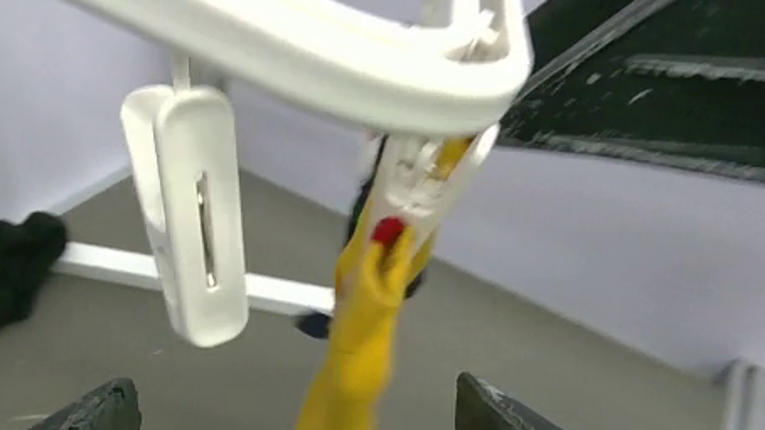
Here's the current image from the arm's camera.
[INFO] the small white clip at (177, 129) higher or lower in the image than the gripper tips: higher
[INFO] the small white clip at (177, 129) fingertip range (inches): 2.5
